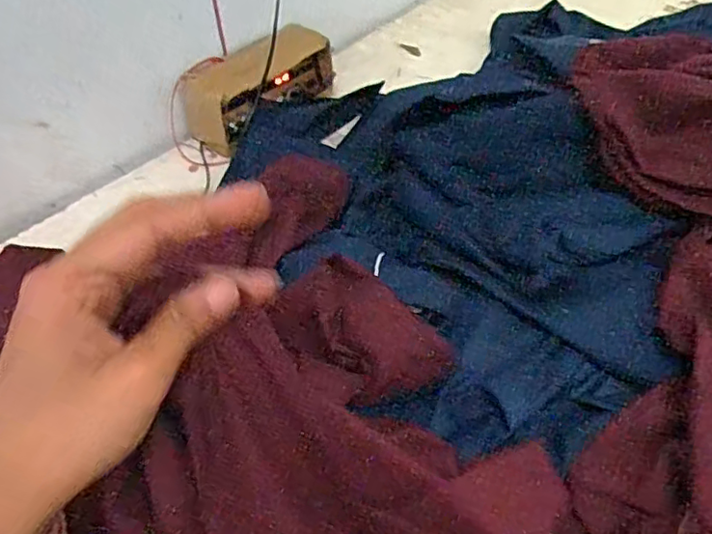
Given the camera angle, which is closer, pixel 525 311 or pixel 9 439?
pixel 9 439

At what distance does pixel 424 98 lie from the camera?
0.593 meters

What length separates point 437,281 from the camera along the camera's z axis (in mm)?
469

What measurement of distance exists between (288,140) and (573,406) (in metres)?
0.445

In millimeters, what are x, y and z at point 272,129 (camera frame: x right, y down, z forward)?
(-95, -155, 698)

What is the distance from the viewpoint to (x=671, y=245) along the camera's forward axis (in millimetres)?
427

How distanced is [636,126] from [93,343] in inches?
16.37

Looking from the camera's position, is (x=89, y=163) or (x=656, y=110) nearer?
(x=656, y=110)

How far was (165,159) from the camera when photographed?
70.2 cm

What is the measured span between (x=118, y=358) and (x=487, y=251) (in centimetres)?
31.8

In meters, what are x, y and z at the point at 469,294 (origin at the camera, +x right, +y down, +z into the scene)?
(0.087, 0.021, 0.462)

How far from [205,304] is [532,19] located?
725 mm

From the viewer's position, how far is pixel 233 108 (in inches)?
27.62

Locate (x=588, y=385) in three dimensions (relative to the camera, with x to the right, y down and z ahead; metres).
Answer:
(0.162, 0.083, 0.415)

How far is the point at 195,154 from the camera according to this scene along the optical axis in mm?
715

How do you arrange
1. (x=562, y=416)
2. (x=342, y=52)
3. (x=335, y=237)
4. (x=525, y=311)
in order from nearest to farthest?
(x=562, y=416) → (x=525, y=311) → (x=335, y=237) → (x=342, y=52)

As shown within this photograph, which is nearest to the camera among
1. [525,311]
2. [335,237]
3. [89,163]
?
[525,311]

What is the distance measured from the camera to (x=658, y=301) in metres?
0.415

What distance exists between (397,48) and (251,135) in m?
0.300

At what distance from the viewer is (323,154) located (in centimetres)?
69.4

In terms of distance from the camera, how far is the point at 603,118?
0.478 m

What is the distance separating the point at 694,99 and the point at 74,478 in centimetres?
46.8
